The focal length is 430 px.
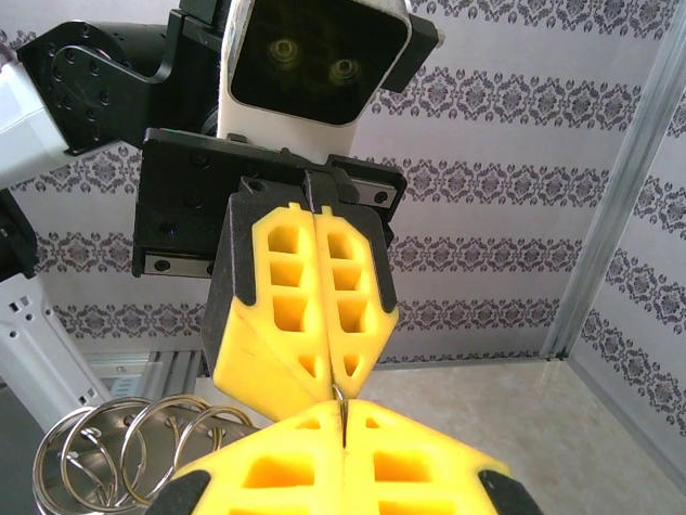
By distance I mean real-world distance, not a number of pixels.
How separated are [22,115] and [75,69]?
0.058 metres

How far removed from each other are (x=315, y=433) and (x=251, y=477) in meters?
0.013

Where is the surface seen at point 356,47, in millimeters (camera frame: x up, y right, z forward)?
(60, 4, 123)

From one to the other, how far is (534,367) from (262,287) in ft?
2.742

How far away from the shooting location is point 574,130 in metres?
0.688

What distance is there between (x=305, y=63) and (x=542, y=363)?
2.795 feet

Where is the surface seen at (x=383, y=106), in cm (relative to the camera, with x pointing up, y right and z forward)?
(22.0, 5.9, 62.6)

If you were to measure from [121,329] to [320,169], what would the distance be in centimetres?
70.7

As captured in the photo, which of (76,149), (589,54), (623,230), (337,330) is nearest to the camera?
(337,330)

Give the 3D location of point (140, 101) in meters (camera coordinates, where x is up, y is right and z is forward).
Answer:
(0.074, -0.097, 0.203)

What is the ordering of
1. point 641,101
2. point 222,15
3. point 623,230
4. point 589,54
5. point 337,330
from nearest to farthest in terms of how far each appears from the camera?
point 337,330
point 222,15
point 589,54
point 641,101
point 623,230

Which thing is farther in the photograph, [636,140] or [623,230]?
[623,230]

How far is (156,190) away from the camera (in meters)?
0.140

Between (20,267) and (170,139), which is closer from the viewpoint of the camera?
(170,139)

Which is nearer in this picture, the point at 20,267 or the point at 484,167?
the point at 20,267

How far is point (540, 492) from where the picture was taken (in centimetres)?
58.2

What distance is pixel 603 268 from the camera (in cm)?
79.6

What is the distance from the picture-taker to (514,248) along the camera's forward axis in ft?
2.564

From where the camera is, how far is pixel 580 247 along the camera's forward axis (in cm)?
80.4

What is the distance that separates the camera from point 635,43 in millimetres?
636

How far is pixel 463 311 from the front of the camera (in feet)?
2.742

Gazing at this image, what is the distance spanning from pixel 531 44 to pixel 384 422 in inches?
27.00

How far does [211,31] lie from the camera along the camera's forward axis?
199mm
